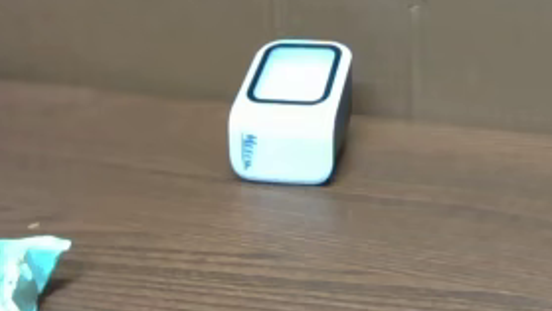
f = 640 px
> The spot at (x=394, y=304) is how far from the camera?
A. 39.2 centimeters
B. 25.6 centimeters
A
> what is distance of the spot at (x=262, y=68) to the camera
A. 130.7 centimeters
B. 86.0 centimeters
C. 37.2 centimeters
D. 56.6 centimeters
D
> What's the z-distance of the spot at (x=167, y=207) from the camera?
A. 29.4 centimeters
B. 94.5 centimeters
C. 16.4 centimeters
D. 52.7 centimeters
D
> Estimate the real-world distance between the spot at (x=450, y=143) and the spot at (x=394, y=304).
A. 23.7 centimeters
B. 198.4 centimeters
C. 97.7 centimeters
D. 48.1 centimeters
A
